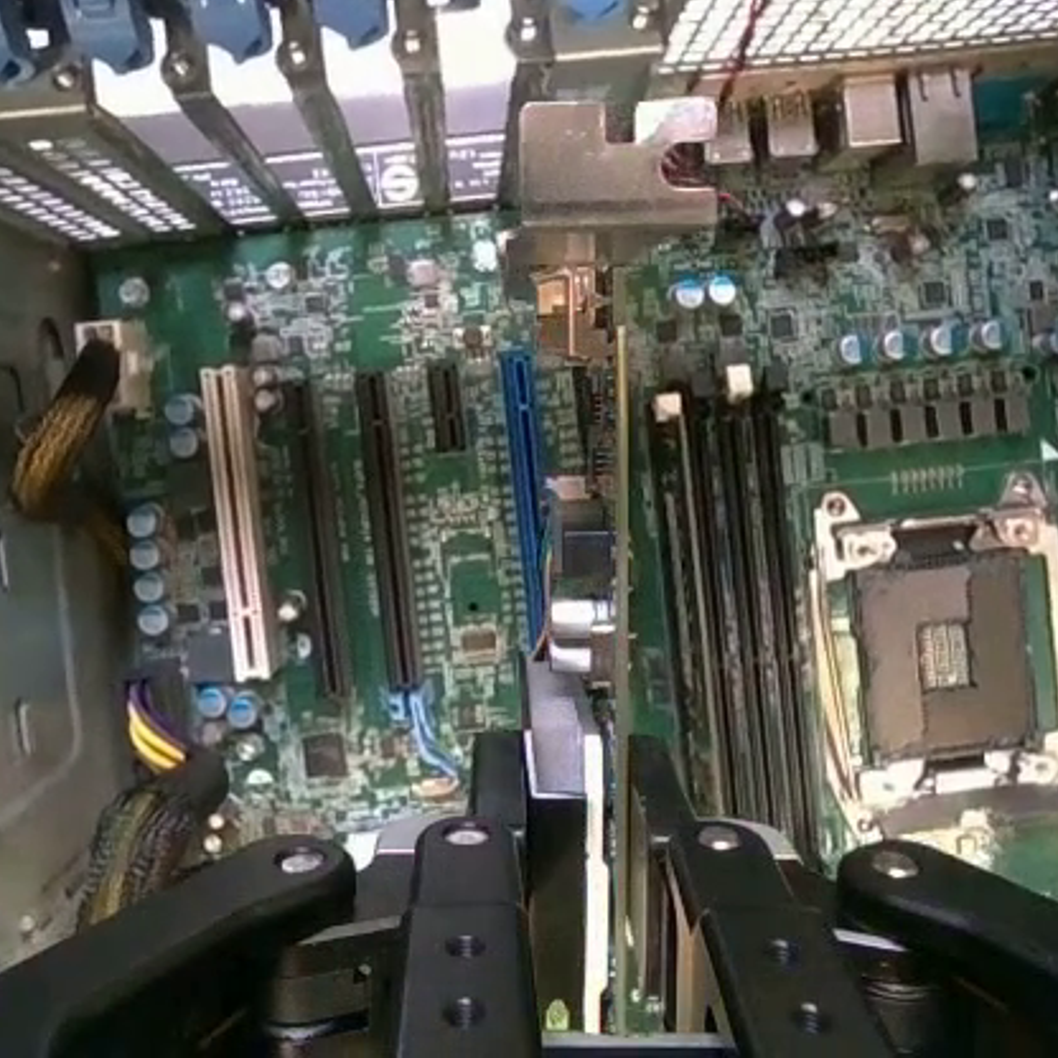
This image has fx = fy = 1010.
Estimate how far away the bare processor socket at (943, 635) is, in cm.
29.0
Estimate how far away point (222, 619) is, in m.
0.284
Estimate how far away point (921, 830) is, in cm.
28.5
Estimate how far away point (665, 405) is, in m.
0.266
